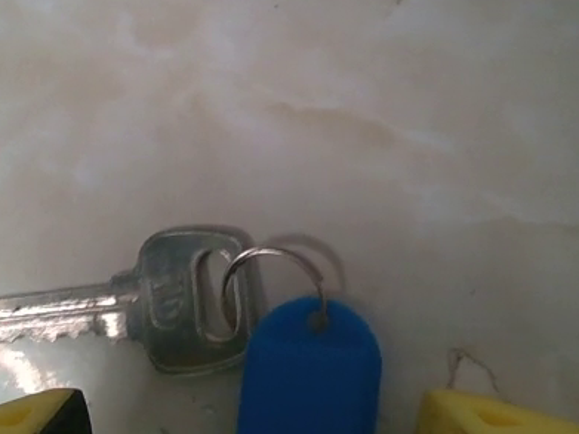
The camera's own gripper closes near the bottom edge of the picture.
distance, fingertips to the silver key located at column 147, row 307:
26 millimeters
